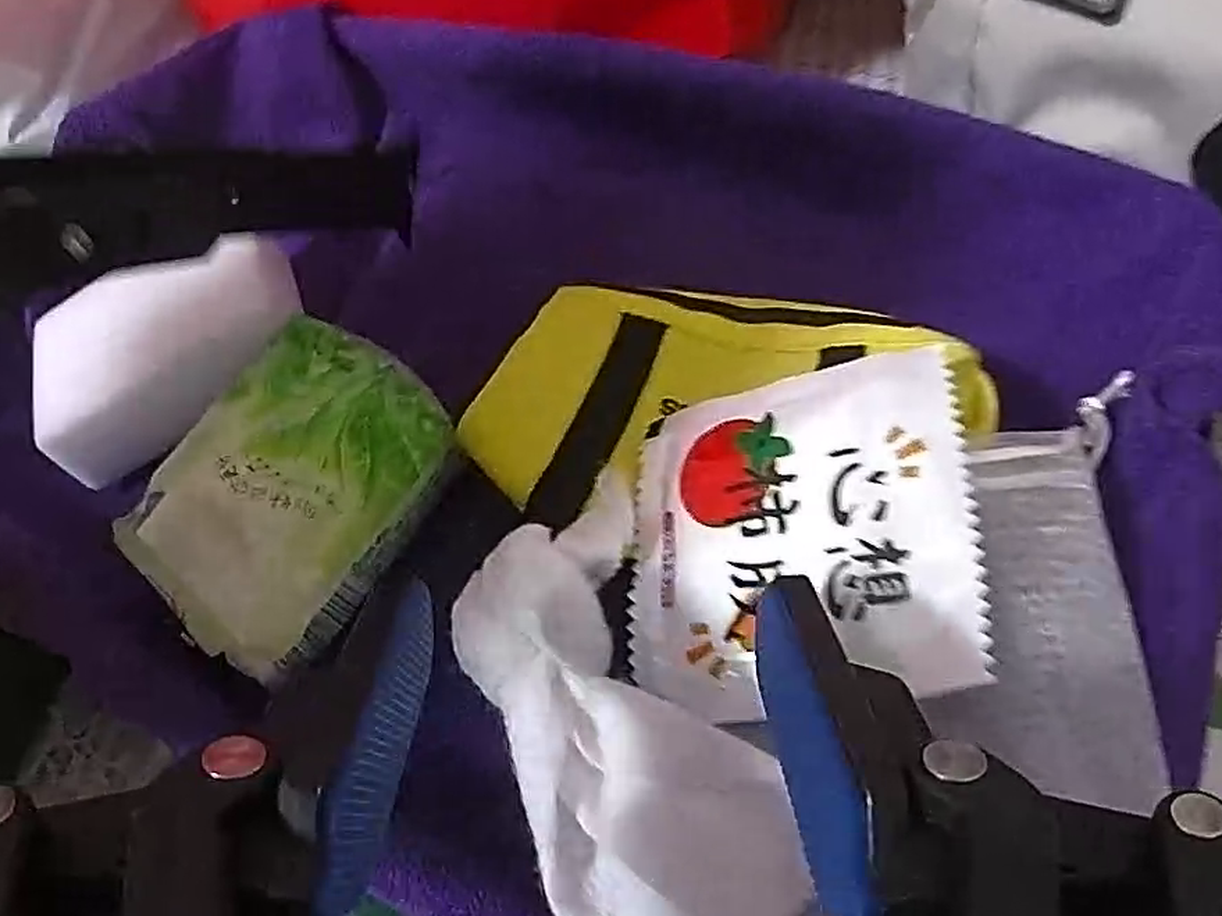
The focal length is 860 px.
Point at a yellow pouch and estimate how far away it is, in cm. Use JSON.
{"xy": [576, 378], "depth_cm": 18.5}
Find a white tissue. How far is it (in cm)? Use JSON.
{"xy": [616, 766], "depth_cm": 12.7}
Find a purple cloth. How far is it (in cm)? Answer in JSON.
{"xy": [715, 156], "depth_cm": 23.4}
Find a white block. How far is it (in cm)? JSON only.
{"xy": [116, 337], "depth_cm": 20.5}
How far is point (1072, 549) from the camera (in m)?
0.13
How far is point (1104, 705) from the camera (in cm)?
11.5
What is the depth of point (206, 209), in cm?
16.5
